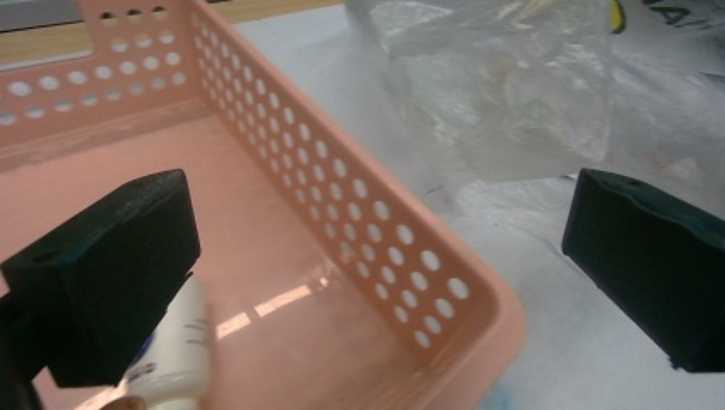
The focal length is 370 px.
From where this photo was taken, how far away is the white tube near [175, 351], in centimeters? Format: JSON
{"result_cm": 14.6}
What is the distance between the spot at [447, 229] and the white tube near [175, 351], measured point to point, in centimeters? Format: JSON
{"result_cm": 11.7}
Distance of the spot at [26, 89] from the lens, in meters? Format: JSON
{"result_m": 0.224}
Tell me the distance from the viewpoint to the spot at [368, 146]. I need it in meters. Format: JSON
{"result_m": 0.288}
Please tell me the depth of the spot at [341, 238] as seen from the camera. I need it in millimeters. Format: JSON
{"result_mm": 197}
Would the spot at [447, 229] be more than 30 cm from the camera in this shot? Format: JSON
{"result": false}
